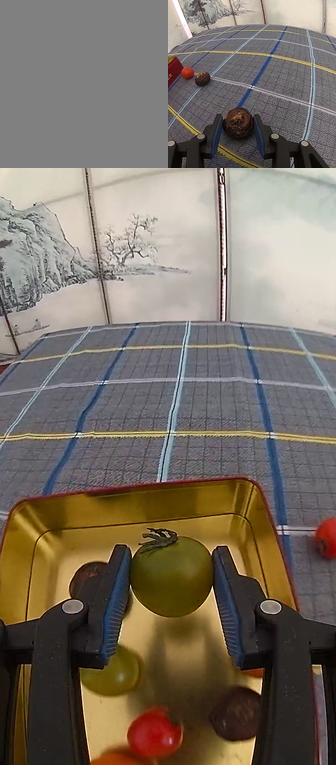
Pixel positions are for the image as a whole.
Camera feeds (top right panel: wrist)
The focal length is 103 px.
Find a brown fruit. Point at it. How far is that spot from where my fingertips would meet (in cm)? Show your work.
Where the fingertips would meet: pixel (238, 119), depth ~ 12.9 cm
Brown fruit: pixel (238, 123), depth ~ 10.7 cm
Forward = object depth - fingertip depth = 10.7 - 12.9 = -2.2 cm
Right of the fingertips ~ -0.1 cm
Down from the fingertips ~ -0.1 cm
Distance = sqrt(forward**2 + right**2 + down**2) = sqrt((-2.2)**2 + (-0.1)**2 + (-0.1)**2) = 2.2 cm
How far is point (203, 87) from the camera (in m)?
0.207
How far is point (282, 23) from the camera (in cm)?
63.5
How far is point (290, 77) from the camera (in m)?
0.172
